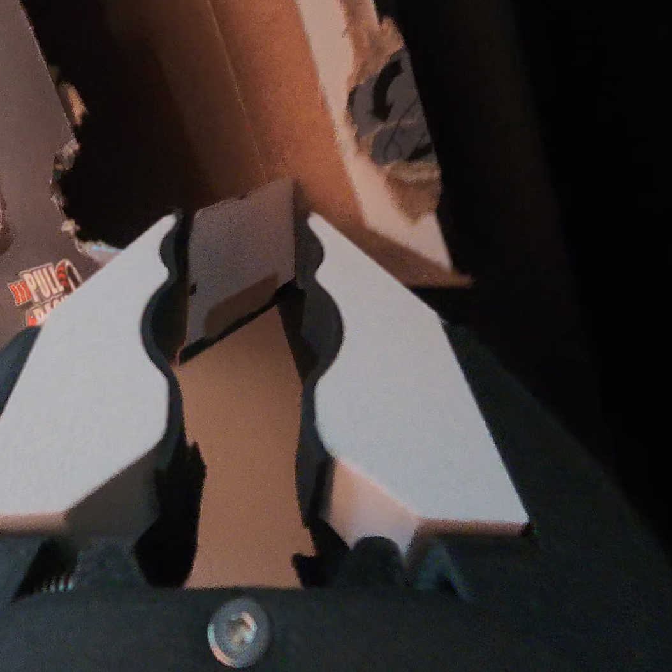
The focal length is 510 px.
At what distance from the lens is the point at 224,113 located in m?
0.136

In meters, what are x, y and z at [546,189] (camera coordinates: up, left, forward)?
(0.045, -0.060, 0.160)

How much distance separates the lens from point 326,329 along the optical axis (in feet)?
0.332

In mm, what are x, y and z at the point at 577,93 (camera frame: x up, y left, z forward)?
(108, -102, 234)

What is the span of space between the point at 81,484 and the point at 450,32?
14.8 cm

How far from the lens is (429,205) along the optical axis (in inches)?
5.21

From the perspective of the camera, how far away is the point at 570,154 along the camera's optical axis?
0.797 ft

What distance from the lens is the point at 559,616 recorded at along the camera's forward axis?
63 millimetres

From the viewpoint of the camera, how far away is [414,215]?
5.29 inches

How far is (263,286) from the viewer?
156mm

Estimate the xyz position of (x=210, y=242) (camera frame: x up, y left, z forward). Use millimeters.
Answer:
(26, 34, 132)

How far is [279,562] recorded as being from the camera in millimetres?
299

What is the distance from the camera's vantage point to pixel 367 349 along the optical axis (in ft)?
0.298
